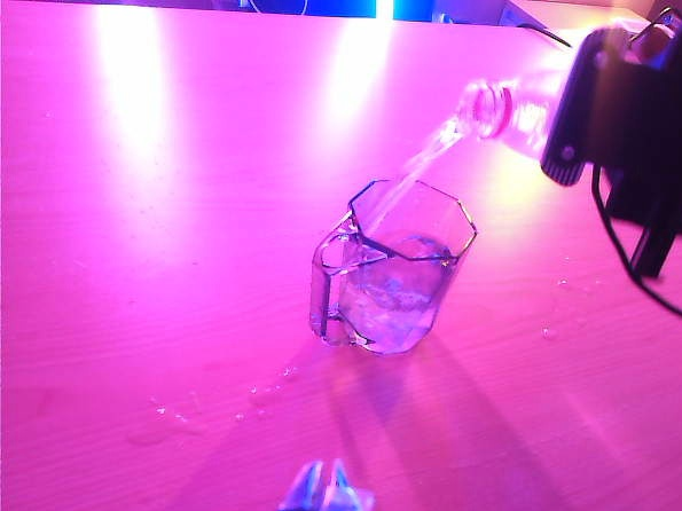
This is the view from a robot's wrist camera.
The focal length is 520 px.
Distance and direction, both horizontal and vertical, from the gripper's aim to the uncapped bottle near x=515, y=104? Move 9.0 cm to the right and 1.7 cm up.
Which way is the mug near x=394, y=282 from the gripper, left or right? Going by the photo, right.
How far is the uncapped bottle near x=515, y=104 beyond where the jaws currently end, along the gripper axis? The uncapped bottle near x=515, y=104: 26.1 cm.
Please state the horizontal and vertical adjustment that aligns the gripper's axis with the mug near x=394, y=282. To center the mug near x=394, y=282 on the tool axis, the gripper moves 1.8 cm to the right and 7.4 cm down.
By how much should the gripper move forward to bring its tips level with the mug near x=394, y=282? About 20.5 cm.
